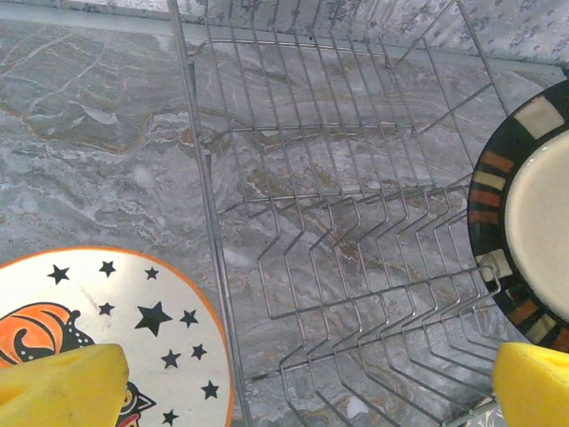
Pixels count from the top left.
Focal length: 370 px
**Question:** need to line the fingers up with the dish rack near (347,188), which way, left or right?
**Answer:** Right

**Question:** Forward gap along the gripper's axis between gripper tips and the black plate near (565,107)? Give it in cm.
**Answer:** 20.8 cm

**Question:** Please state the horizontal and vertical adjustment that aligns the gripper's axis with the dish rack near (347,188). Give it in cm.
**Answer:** 4.3 cm right, then 6.9 cm down

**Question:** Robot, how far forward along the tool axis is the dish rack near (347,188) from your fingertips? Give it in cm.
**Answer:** 32.5 cm

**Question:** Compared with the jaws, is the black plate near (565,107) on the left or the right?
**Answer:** Right

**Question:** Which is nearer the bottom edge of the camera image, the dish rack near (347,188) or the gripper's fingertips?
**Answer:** The gripper's fingertips

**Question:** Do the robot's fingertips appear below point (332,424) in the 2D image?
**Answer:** No

